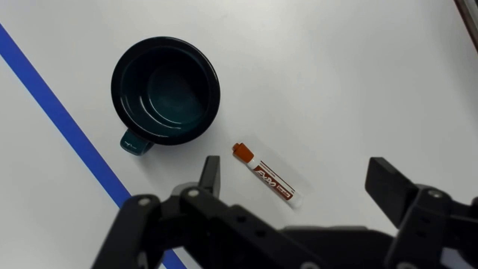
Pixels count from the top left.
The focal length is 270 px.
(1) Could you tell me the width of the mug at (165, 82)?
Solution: About 0.10 metres.
